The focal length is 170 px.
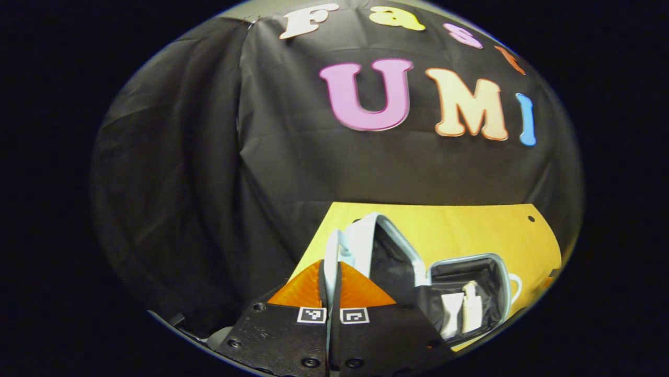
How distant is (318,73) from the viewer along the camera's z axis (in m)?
0.466

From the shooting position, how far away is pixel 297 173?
72.4 cm

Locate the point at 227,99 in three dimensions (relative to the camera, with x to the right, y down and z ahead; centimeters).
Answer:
(-45.5, -44.5, 50.0)

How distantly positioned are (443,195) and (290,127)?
2.323ft

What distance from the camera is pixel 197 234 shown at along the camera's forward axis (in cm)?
48.5

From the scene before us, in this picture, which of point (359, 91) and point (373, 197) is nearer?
point (359, 91)

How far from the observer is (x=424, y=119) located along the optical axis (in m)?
0.466

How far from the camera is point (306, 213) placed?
2.681 feet

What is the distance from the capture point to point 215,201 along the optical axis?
0.565 metres

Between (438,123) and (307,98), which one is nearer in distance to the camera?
(438,123)

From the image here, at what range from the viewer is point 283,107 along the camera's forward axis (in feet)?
1.889

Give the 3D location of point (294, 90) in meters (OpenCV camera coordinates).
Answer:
(-0.154, -0.445, 0.524)

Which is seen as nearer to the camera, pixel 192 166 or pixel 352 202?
pixel 192 166

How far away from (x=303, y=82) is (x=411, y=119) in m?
0.424

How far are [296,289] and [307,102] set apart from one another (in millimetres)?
646

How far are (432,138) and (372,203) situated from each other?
401 mm

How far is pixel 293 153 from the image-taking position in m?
0.685
